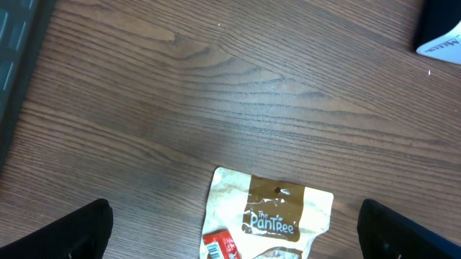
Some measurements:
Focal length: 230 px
Query: How should the TCP move, along its own three axes, to reach the red bar wrapper in mm?
Result: left: 15 millimeters, down: 174 millimeters, forward: 124 millimeters
